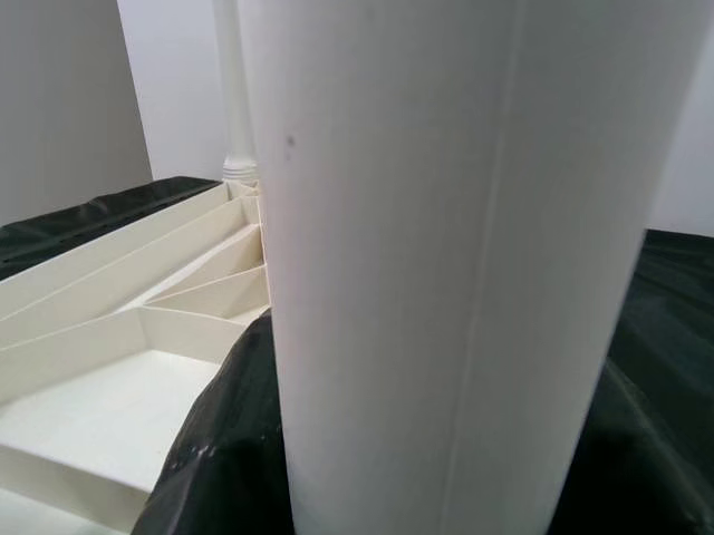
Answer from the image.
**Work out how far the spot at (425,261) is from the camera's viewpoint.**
5.0 cm

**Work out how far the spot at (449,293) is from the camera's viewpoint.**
5.1 cm

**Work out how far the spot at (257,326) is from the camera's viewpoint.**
7.5 cm

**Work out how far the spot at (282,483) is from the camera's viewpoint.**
5.9 cm

